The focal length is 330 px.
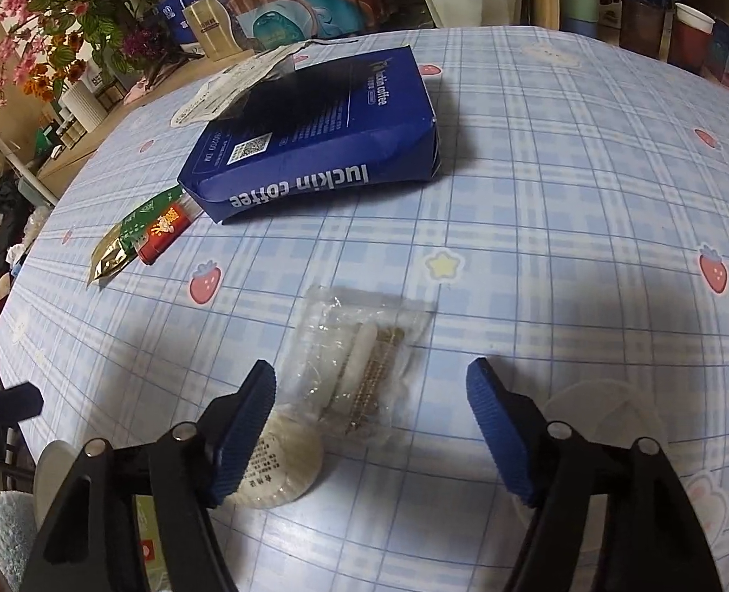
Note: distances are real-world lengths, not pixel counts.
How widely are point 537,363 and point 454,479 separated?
5.5 cm

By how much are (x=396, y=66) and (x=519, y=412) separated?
201 mm

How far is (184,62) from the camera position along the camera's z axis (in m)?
0.679

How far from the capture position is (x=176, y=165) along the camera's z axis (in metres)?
0.272

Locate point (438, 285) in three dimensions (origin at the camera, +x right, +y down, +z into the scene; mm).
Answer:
(33, -5, 146)

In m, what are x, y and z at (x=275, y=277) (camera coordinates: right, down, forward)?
(-0.047, -0.010, 0.171)

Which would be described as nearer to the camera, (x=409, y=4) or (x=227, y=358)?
(x=227, y=358)

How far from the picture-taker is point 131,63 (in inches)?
24.10

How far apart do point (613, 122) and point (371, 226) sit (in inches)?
7.88

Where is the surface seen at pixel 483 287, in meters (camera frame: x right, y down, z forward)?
(0.052, -0.004, 0.140)

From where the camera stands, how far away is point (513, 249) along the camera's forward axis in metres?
0.145

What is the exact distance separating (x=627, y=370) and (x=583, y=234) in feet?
0.231

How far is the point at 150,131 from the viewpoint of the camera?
366 millimetres

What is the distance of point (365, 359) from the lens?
0.138 m

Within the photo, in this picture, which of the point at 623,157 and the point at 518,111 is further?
the point at 518,111

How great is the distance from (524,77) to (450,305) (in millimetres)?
223

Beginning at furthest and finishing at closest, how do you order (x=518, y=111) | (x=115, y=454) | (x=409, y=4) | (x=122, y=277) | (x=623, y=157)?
(x=409, y=4) → (x=122, y=277) → (x=518, y=111) → (x=623, y=157) → (x=115, y=454)

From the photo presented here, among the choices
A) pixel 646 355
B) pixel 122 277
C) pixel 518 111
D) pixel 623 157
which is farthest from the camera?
pixel 122 277

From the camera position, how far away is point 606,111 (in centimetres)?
17.5

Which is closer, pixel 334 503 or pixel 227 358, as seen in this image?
pixel 334 503

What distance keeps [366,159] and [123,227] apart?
0.702ft

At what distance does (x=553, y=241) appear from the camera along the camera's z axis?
5.55 inches

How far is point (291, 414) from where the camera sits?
0.132m
